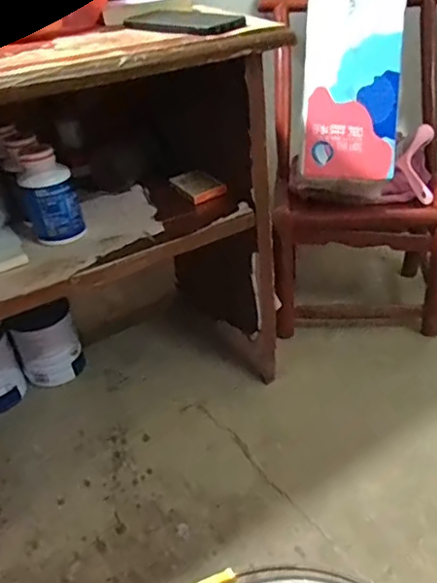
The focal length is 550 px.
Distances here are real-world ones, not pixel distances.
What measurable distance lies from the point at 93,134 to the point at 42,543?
695 mm

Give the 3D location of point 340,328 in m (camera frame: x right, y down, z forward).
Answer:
(0.281, 0.087, 1.232)

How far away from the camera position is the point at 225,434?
1.03 m

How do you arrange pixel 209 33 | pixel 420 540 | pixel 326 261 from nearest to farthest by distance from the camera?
pixel 209 33, pixel 420 540, pixel 326 261

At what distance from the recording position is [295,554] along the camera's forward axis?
2.682 feet

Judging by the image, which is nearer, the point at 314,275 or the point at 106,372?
the point at 106,372

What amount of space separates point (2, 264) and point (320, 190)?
2.056 feet

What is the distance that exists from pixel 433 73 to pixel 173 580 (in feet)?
3.52

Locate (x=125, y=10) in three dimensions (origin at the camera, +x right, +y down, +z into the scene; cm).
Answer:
(-13.3, -41.4, 85.3)

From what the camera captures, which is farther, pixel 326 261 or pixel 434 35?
pixel 326 261

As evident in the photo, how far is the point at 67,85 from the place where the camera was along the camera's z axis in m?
0.64

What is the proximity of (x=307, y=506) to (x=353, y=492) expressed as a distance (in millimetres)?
87

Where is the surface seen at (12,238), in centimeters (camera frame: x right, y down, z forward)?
(-31.6, -8.0, 89.5)

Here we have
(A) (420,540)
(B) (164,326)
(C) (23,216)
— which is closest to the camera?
(A) (420,540)

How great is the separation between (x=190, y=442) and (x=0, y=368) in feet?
1.36

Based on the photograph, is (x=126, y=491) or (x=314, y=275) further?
(x=314, y=275)

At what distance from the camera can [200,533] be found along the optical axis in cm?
88.0

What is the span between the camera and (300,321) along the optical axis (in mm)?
1230

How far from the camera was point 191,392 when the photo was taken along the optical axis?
1126 mm

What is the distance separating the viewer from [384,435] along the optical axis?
1.03 metres

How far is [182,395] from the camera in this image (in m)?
1.12

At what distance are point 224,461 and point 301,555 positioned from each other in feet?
0.74

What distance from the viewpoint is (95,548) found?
89.1cm
